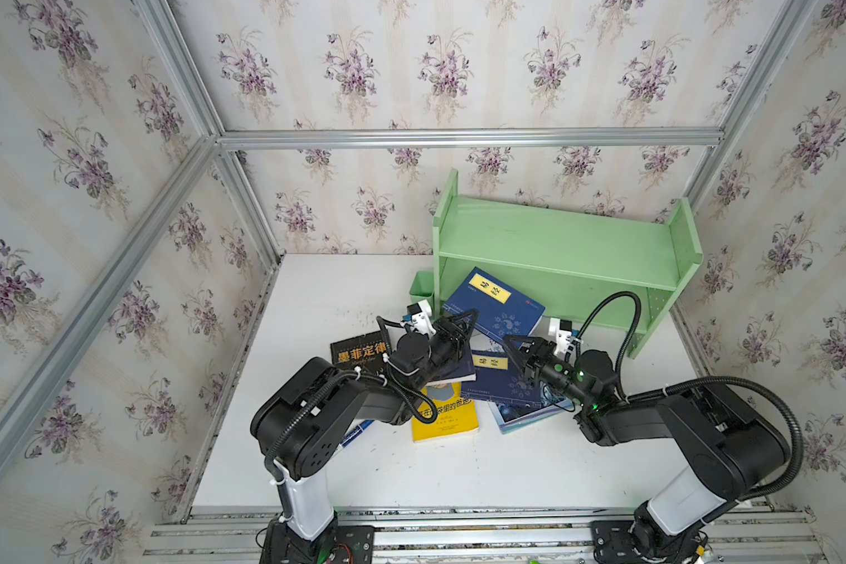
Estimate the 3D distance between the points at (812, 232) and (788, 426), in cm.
54.9
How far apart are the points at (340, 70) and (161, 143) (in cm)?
40.0
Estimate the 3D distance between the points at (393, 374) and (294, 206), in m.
0.698
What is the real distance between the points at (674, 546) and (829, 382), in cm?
41.5
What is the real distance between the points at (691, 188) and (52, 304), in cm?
135.2
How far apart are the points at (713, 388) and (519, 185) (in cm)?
76.1
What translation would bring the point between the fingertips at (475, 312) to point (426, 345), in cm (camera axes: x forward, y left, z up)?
-15.8, 9.4, -5.0
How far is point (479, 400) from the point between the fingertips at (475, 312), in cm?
20.5
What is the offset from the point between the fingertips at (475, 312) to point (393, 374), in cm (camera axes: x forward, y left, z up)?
-14.8, 15.3, -10.3
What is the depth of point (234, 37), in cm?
86.7
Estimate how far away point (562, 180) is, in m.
1.126
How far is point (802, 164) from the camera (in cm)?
80.8
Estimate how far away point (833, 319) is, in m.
0.740
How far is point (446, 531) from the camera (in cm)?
76.9
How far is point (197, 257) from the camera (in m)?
0.920
